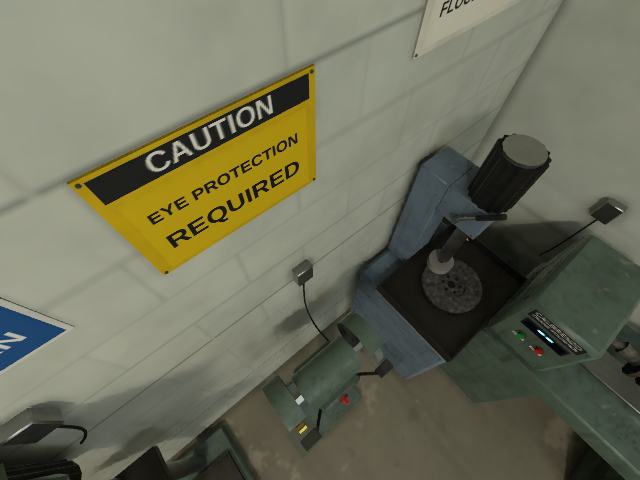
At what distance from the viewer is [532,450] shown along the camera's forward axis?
1.942 metres

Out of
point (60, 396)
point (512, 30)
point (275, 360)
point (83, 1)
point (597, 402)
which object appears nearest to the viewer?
point (83, 1)

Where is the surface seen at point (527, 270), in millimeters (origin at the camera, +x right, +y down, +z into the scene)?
(1215, 179, 1849)

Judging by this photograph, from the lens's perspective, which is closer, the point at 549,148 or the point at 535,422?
the point at 549,148

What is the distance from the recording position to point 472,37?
0.847m

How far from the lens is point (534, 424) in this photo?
2.010 metres

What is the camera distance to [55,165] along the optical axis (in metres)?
0.396

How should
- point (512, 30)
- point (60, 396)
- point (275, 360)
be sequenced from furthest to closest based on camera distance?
point (275, 360), point (512, 30), point (60, 396)

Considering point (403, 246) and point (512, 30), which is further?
point (403, 246)

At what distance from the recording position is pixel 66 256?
1.623 feet

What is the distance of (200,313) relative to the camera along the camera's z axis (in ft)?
2.982

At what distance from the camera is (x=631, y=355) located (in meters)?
1.227

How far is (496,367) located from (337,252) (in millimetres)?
1057

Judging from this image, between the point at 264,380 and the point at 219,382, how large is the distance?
69.8cm

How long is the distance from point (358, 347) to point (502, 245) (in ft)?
3.976

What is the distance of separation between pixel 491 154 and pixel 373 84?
486 millimetres

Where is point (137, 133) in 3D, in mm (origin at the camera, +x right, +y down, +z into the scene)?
(-252, -147, 436)

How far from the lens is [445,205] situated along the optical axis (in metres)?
1.191

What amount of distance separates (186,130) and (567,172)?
5.132ft

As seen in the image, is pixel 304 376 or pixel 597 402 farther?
pixel 597 402

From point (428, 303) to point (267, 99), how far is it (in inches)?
52.55

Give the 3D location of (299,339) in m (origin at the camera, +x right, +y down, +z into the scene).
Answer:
(-0.130, 0.630, 1.999)

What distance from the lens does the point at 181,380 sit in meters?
1.166
